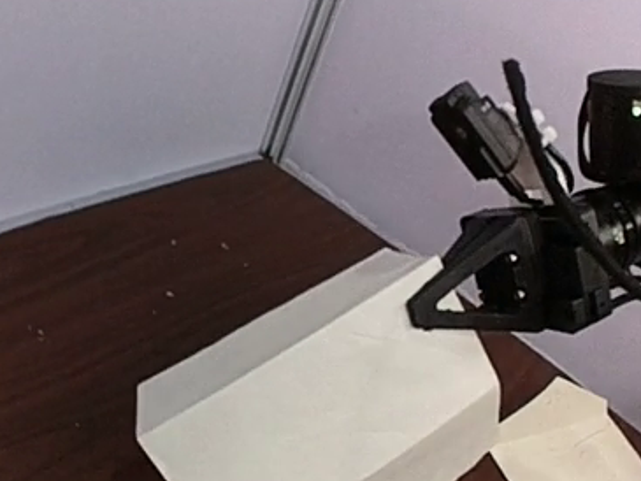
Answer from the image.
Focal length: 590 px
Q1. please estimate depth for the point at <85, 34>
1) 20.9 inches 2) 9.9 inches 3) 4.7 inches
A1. 1) 20.9 inches

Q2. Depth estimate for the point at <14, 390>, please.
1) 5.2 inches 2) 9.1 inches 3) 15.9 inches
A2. 3) 15.9 inches

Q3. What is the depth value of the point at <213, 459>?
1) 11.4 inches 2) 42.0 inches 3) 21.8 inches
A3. 1) 11.4 inches

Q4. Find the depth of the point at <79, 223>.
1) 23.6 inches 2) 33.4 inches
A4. 1) 23.6 inches

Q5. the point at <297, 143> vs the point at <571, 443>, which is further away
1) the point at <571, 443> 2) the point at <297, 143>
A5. 2) the point at <297, 143>

